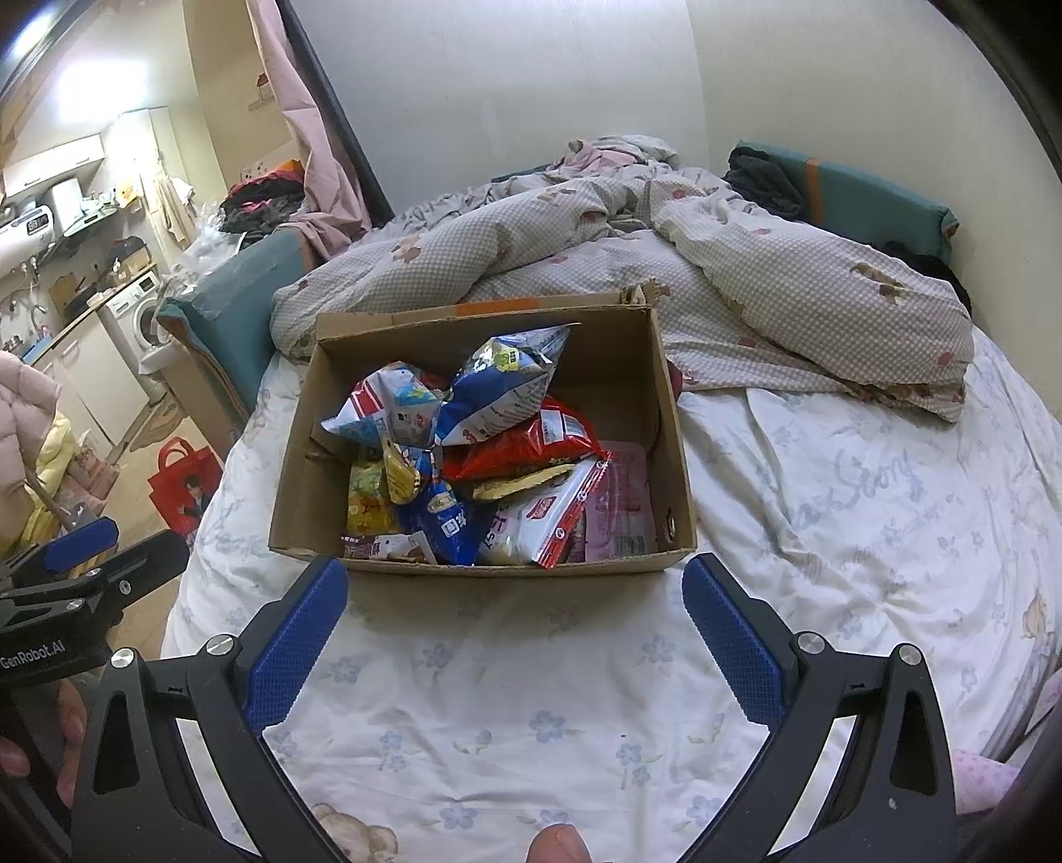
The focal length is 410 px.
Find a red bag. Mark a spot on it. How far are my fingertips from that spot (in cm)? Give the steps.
Where the fingertips would meet: at (517, 554), depth: about 12.9 cm
Red bag: at (555, 435), depth: about 28.2 cm
Forward = object depth - fingertip depth = 28.2 - 12.9 = 15.3 cm
Right of the fingertips: about 2.7 cm
Down from the fingertips: about -4.1 cm
Straight-line distance = sqrt(forward^2 + right^2 + down^2) = sqrt(15.3^2 + 2.7^2 + (-4.1)^2) = 16.1 cm
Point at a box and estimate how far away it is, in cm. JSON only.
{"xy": [614, 366], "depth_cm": 35.1}
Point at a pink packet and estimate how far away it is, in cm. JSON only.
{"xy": [621, 528], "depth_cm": 30.9}
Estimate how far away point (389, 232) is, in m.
1.066
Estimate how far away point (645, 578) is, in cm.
28.4
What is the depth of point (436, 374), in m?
0.357
